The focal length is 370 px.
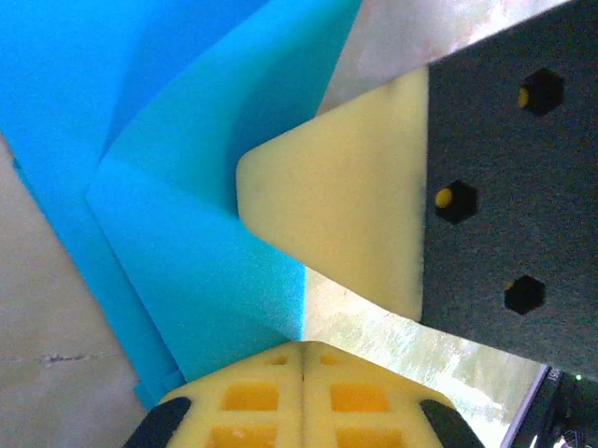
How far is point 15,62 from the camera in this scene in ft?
0.172

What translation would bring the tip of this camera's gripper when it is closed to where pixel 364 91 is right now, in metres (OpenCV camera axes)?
(0.017, -0.066, 0.005)

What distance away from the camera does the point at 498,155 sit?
4.8cm

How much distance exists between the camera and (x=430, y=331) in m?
0.148

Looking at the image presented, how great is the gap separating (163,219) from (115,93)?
2.3 cm

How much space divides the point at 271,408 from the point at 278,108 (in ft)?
0.208

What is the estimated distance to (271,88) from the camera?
8.2 cm

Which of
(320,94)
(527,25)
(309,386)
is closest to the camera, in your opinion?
(527,25)

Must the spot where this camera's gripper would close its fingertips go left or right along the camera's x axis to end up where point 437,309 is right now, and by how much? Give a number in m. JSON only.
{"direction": "right", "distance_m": 0.019}

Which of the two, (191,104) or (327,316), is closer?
(191,104)

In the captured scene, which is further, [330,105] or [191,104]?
[330,105]

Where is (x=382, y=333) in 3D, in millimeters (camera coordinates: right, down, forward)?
(28, 37, 123)

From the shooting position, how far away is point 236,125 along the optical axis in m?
0.076

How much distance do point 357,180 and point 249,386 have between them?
0.046 m

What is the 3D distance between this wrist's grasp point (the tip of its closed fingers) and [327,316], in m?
0.011

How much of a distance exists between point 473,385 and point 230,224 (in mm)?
178

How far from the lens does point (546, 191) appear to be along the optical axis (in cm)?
4.8

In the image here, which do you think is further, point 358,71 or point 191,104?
point 358,71

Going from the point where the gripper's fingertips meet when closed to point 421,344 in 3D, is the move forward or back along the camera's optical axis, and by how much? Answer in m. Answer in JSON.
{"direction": "forward", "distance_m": 0.049}

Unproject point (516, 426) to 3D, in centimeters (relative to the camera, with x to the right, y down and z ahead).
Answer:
(15.6, 14.6, 26.1)

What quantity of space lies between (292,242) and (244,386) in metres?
0.031

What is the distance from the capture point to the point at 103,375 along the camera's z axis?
0.209 ft

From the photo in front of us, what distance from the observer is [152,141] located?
0.066 metres

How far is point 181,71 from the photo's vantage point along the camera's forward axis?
0.223 ft

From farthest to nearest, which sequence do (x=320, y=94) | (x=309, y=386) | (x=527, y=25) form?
(x=320, y=94)
(x=309, y=386)
(x=527, y=25)

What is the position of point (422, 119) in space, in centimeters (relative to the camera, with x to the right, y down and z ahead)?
(1.6, -1.4, 4.8)
